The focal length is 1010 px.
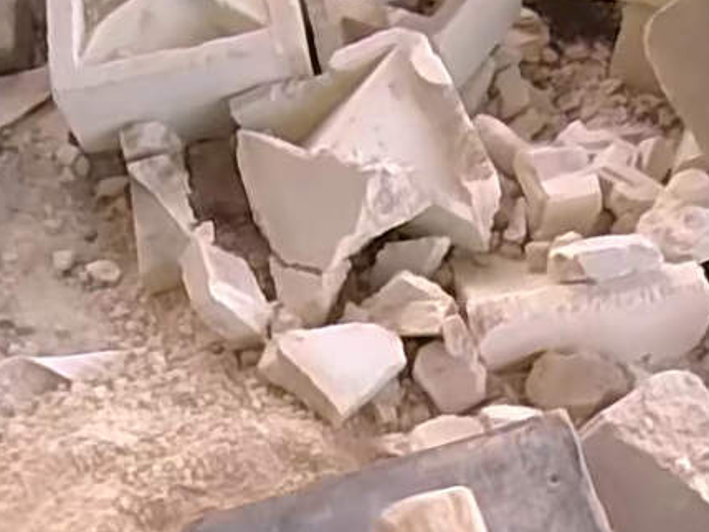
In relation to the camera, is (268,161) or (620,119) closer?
(268,161)

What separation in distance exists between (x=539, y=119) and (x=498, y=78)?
0.175 ft

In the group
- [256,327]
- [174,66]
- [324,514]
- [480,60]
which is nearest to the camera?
[324,514]

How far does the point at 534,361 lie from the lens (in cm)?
71.8

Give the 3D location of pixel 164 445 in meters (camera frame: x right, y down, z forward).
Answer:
(-0.121, 0.114, 0.651)

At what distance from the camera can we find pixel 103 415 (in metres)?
0.67

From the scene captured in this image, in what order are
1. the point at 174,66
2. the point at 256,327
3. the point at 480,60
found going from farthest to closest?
the point at 480,60 > the point at 174,66 > the point at 256,327

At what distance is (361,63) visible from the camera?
0.79m

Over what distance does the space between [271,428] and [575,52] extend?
479 mm

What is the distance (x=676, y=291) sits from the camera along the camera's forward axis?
685 millimetres

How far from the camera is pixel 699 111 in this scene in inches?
29.20

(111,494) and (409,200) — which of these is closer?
(111,494)

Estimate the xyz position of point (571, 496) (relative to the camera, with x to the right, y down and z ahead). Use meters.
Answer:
(0.126, 0.134, 0.586)

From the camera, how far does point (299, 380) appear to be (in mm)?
685

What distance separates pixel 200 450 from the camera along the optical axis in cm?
64.6

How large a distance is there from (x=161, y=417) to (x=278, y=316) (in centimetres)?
11.5

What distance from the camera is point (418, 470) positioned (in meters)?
0.59

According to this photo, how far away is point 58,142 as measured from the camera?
84.8 centimetres

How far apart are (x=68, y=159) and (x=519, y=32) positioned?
40.9cm

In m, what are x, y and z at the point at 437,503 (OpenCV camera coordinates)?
(0.039, 0.112, 0.476)

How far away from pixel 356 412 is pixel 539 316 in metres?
0.14

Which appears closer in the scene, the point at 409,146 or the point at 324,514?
the point at 324,514

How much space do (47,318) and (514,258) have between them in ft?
1.15
